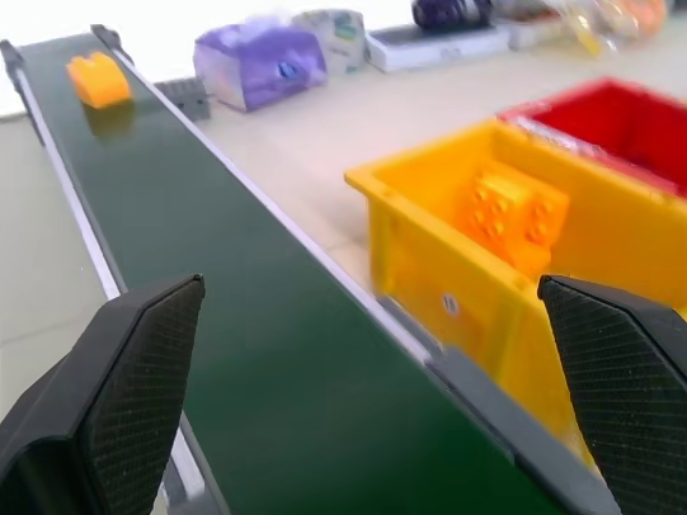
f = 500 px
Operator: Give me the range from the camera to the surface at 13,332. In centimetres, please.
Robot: 29.5 cm
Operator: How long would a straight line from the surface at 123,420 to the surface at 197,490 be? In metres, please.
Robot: 0.086 m
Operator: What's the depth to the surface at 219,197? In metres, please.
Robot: 0.270 m
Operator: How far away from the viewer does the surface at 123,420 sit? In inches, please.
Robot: 2.6 in
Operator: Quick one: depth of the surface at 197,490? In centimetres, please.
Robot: 13.9 cm
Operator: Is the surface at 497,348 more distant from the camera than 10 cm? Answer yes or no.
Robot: yes
